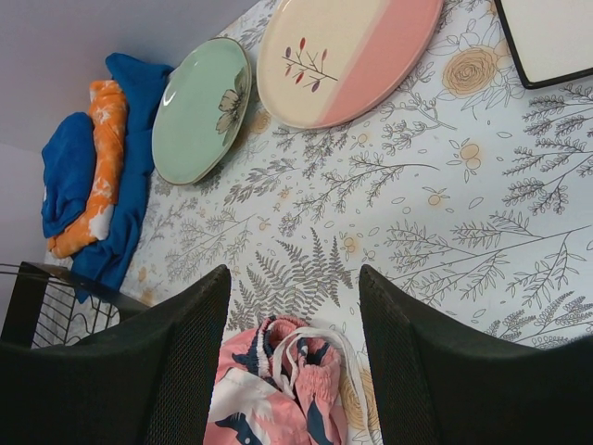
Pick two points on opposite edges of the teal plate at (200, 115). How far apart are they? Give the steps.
Physical size ≈ 19.6 cm
Edge pixels: (173, 184), (229, 38)
Apparent size = √((229 − 173)² + (184 − 38)²) = 156 px
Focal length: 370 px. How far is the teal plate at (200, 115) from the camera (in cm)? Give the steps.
Distance = focal length × physical size ÷ apparent size = 370 × 19.6 ÷ 156 = 46.5 cm
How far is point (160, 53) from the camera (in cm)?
56.6
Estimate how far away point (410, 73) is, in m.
0.307
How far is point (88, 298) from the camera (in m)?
0.556
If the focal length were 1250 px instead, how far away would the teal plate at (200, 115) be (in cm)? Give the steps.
Distance = focal length × physical size ÷ apparent size = 1250 × 19.6 ÷ 156 = 157.1 cm
